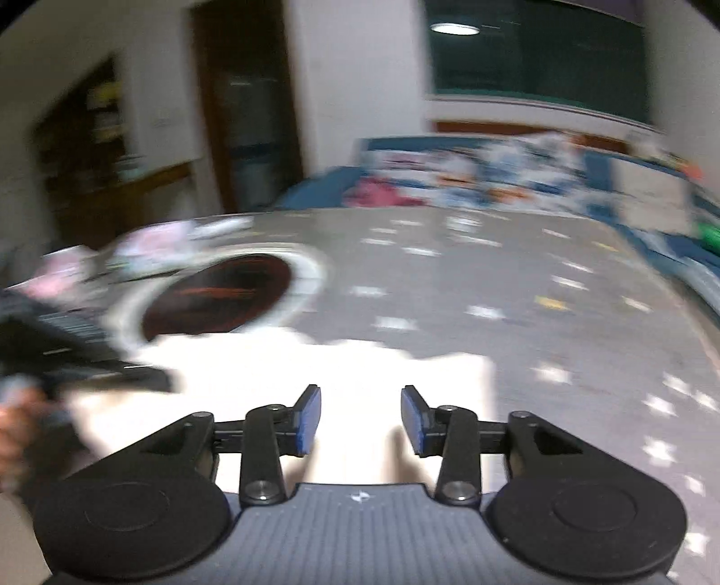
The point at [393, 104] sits 174.3 cm from the camera.
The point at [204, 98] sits 190.5 cm from the camera.
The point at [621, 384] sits 20.2 cm from the camera.
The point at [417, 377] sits 23.1 cm from the camera.
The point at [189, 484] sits 5.2 cm from the camera.
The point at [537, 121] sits 186.5 cm from the camera.
